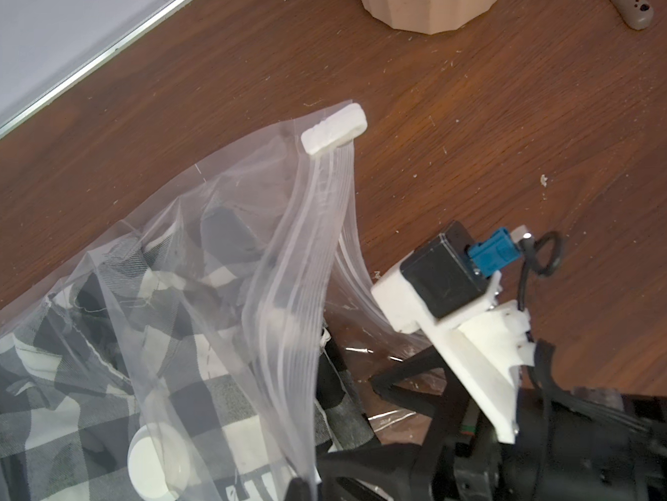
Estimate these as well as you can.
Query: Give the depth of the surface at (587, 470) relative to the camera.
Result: The depth is 13.8 centimeters.
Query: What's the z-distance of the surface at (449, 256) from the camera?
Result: Maybe 13.3 centimeters.
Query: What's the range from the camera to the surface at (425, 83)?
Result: I'd say 34.3 centimeters.
